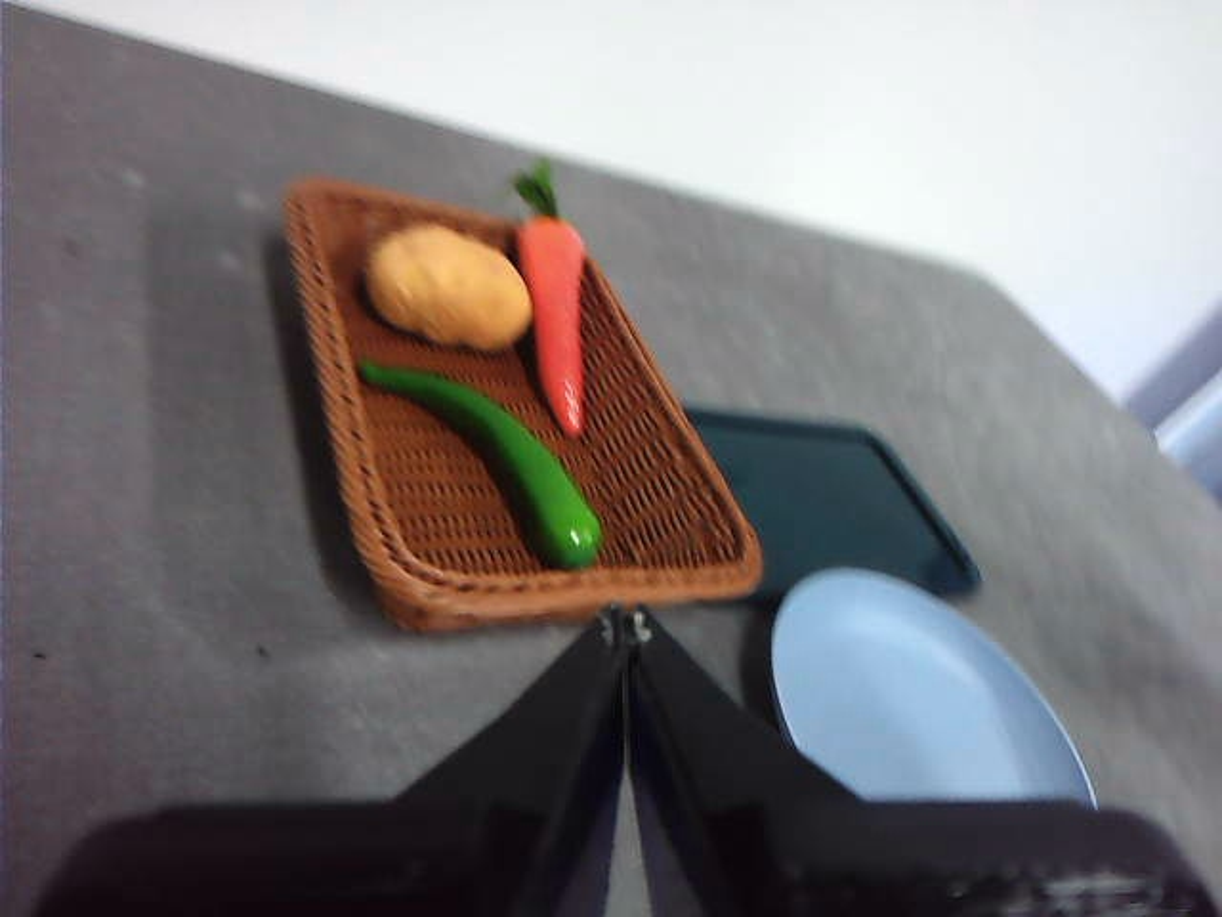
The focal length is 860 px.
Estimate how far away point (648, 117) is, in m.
0.806
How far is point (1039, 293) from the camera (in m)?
1.161
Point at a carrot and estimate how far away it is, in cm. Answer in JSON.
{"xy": [548, 243], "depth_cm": 51.1}
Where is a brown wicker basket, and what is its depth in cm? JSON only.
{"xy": [413, 516], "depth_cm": 40.1}
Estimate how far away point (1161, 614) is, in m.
0.693
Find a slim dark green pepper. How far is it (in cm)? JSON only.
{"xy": [562, 526], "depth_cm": 39.5}
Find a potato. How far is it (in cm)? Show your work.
Position in the image: (443, 285)
Edge pixels: (370, 258), (529, 318)
Size in pixels = √((529 - 370)² + (318 - 258)²) = 170 px
Physical size ≈ 9.0 cm
Depth = focal length · physical size / size in pixels = 860 · 9.0 / 170 = 45.5 cm
